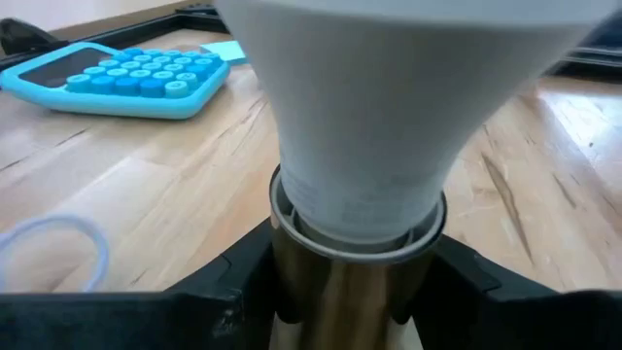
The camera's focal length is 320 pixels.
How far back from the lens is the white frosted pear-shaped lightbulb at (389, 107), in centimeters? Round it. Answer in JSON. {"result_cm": 5}
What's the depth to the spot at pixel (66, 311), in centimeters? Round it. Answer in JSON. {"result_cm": 3}
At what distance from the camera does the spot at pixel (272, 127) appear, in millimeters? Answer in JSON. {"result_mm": 247}
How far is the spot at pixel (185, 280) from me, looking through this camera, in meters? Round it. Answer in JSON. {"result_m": 0.06}
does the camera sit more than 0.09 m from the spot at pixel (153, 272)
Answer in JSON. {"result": true}
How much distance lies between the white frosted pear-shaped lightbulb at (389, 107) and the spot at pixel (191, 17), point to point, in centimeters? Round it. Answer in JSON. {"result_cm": 52}
